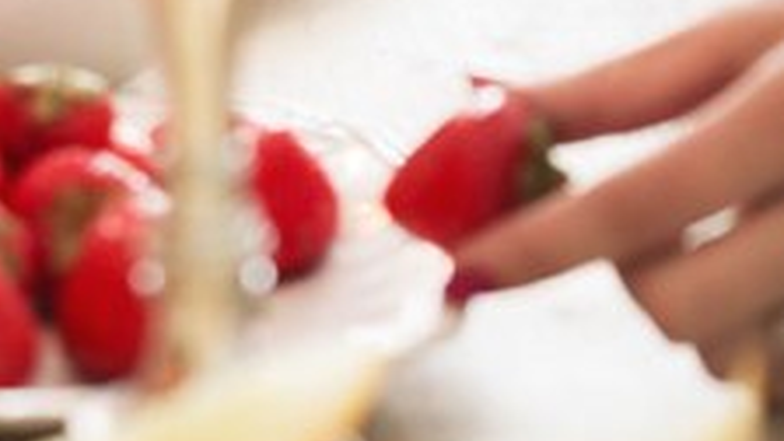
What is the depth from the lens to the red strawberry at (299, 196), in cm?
101.7
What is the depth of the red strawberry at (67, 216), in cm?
99.4
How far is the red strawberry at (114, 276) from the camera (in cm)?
96.9
